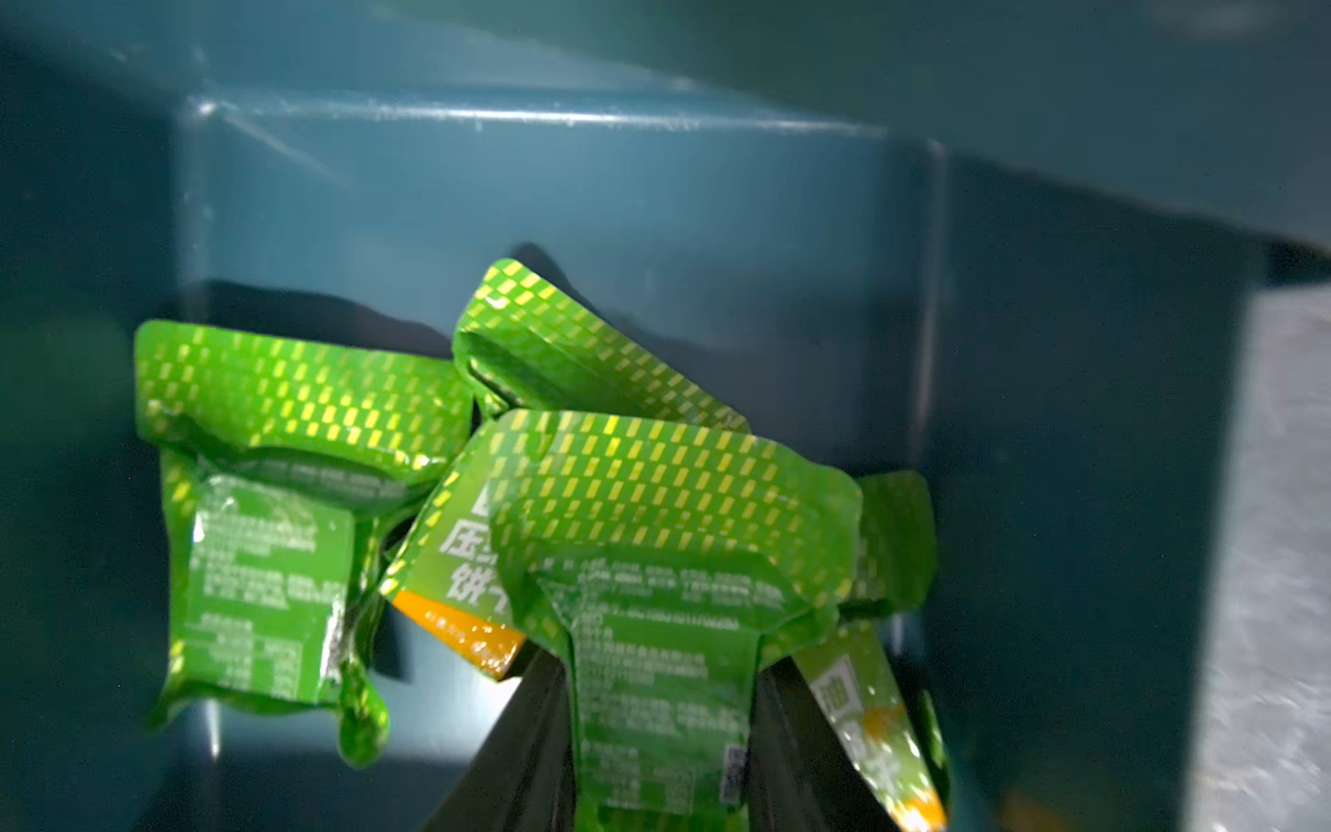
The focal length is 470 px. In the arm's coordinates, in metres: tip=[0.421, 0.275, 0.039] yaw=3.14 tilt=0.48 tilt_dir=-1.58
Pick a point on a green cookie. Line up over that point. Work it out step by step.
Green cookie: at (661, 577)
Spot straight below the gripper: (658, 669)
Offset right in the picture: about 0.000 m
Offset up in the picture: about 0.024 m
Picture right, in the arm's axes = (cos(yaw), sin(yaw)) = (cos(3.14), sin(3.14)) = (-1.000, 0.002)
Picture up, in the arm's axes = (-sin(yaw), cos(yaw)) = (-0.002, -1.000)
Move = offset right * picture right + offset up * picture up = 0.000 * (-1.000, 0.002) + 0.024 * (-0.002, -1.000) = (0.000, -0.024) m
Target = tip + move = (0.421, 0.275) + (0.000, -0.024) = (0.421, 0.251) m
Length of the move = sqrt(0.000^2 + (-0.024)^2) = 0.024 m
Lined up to begin with (within 0.02 m)? 0.024 >= 0.02, so no
